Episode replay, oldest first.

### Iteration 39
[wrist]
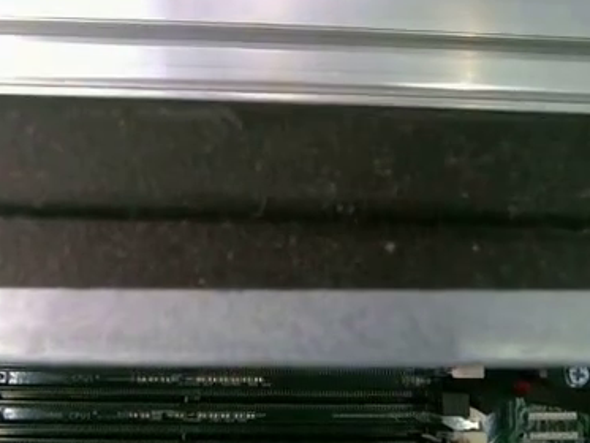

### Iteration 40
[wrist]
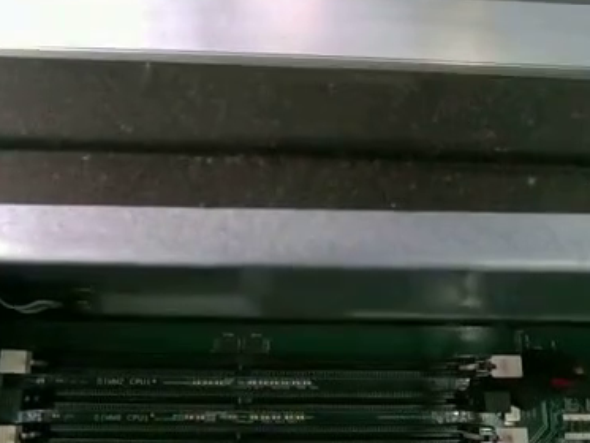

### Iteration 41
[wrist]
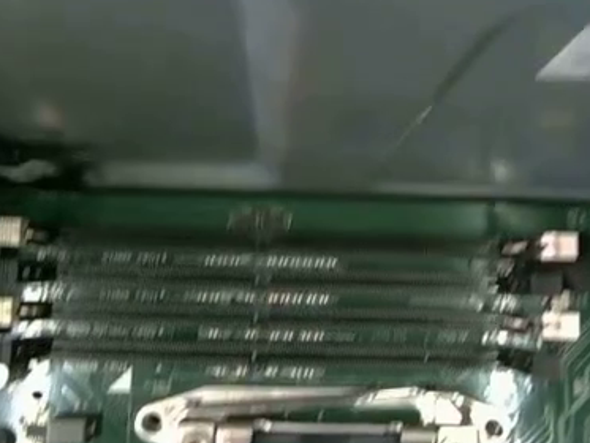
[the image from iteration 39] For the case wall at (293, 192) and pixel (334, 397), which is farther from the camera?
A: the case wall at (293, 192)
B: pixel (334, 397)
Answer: B: pixel (334, 397)
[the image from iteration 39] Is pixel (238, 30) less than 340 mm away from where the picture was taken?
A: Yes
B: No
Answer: A: Yes
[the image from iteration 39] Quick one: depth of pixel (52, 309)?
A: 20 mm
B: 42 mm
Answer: B: 42 mm
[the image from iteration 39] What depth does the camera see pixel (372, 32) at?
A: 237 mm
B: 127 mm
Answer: A: 237 mm
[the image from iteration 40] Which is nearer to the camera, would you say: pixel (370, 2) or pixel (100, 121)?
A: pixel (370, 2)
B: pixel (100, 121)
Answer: B: pixel (100, 121)
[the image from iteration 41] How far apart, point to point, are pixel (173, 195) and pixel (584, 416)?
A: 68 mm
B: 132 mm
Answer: B: 132 mm
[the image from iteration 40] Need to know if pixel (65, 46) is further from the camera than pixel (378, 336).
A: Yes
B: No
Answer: A: Yes
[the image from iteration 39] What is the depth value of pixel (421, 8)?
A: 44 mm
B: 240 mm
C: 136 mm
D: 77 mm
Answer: B: 240 mm
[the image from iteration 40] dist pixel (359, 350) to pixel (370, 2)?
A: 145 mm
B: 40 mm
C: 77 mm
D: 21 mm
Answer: A: 145 mm
